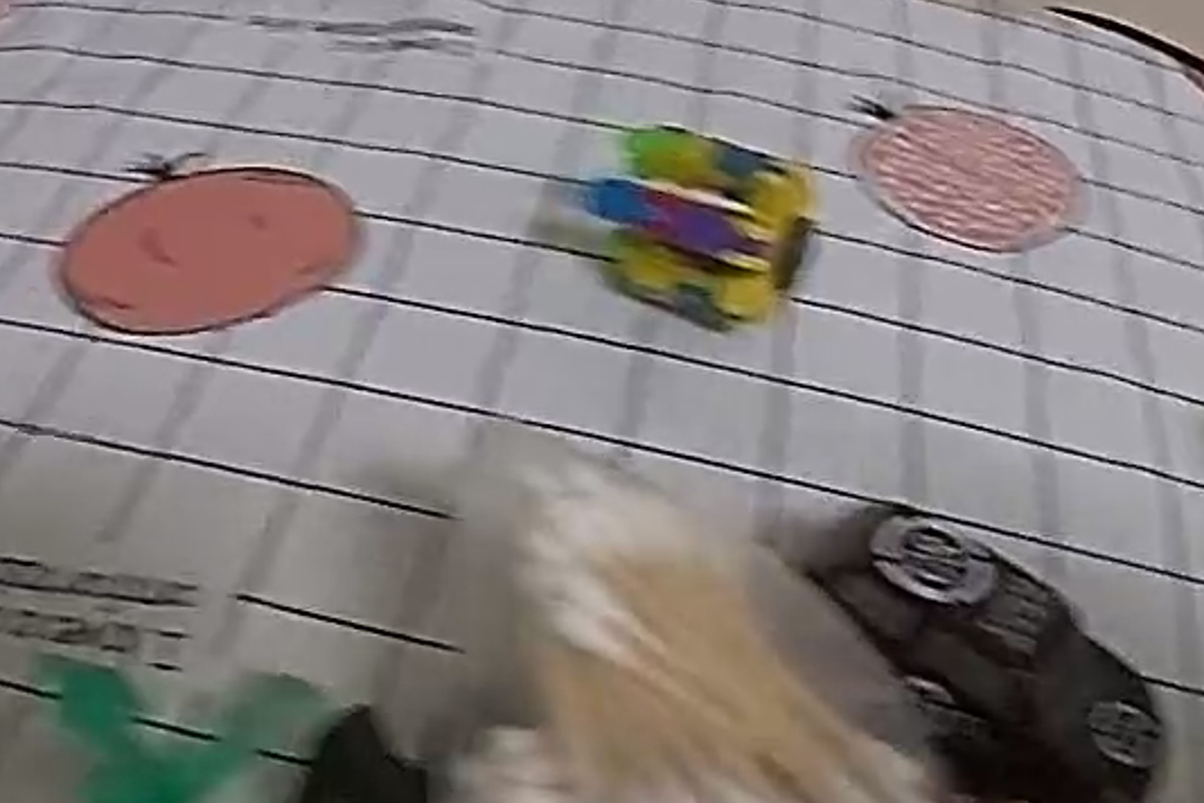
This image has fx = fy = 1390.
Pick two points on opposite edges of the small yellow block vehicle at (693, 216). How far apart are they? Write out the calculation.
True span: about 3.9 cm
Edge pixels: (662, 311), (719, 139)
Span in pixels = sqrt((719 - 662)^2 + (311 - 139)^2) = 181 px
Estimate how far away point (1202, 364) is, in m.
0.295
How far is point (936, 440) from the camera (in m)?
0.273
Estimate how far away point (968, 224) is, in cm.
32.3
